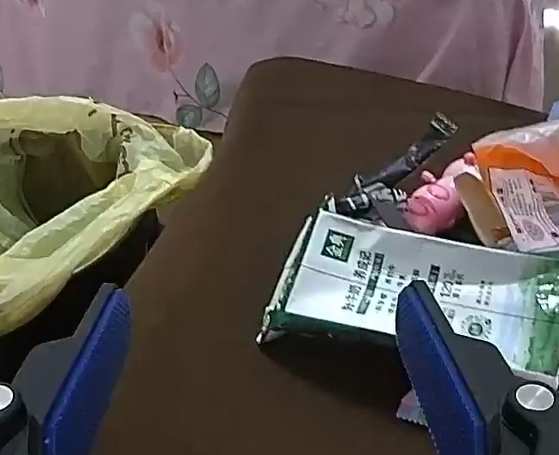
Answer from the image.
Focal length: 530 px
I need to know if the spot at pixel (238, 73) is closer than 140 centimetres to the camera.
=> yes
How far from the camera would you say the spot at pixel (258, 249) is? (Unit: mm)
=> 323 millimetres
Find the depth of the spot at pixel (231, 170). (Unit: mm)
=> 379 millimetres
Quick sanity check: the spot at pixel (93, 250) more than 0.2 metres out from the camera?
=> yes
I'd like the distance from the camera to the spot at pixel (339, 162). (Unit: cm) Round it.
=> 39 centimetres
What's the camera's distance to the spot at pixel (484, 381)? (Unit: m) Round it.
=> 0.08 metres
